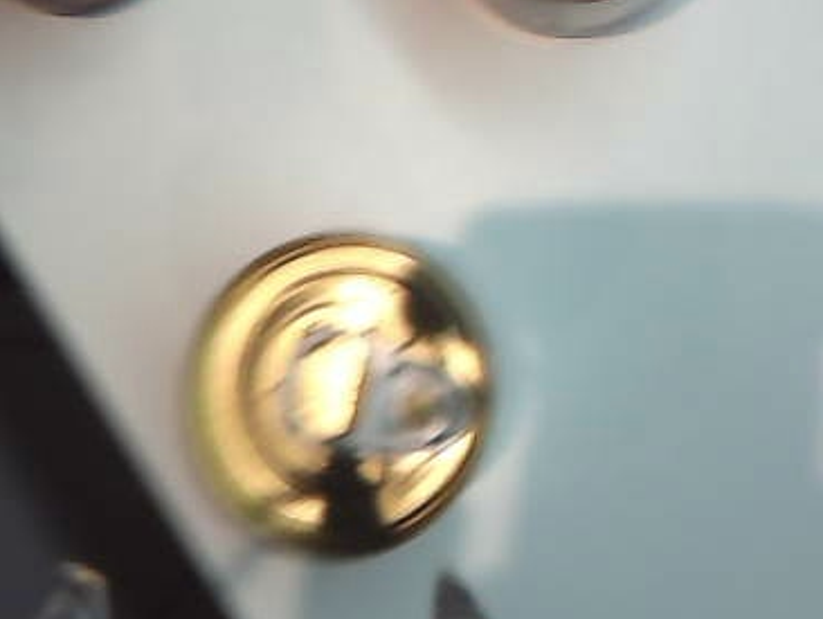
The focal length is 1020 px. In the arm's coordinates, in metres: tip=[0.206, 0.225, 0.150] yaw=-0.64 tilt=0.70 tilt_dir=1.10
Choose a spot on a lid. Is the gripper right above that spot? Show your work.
Lid: at (340, 401)
Going straight down, the gripper lands at: (392, 471)
Gap right in the picture ≈ -0.010 m
Gap up in the picture ≈ 0.011 m
Picture right, in the arm's axes = (cos(yaw), sin(yaw)) = (cos(-0.64), sin(-0.64)) = (0.802, -0.597)
Picture up, in the arm's axes = (-sin(yaw), cos(yaw)) = (0.597, 0.802)
Move = gap right · picture right + gap up · picture up = -0.010 · (0.802, -0.597) + 0.011 · (0.597, 0.802) = (-0.001, 0.015) m
Target = tip + move = (0.206, 0.225) + (-0.001, 0.015) = (0.205, 0.240) m
Length of the move = √((-0.001)² + 0.015²) = 0.015 m
Lined up (within 0.02 m)? 0.015 < 0.02, so yes
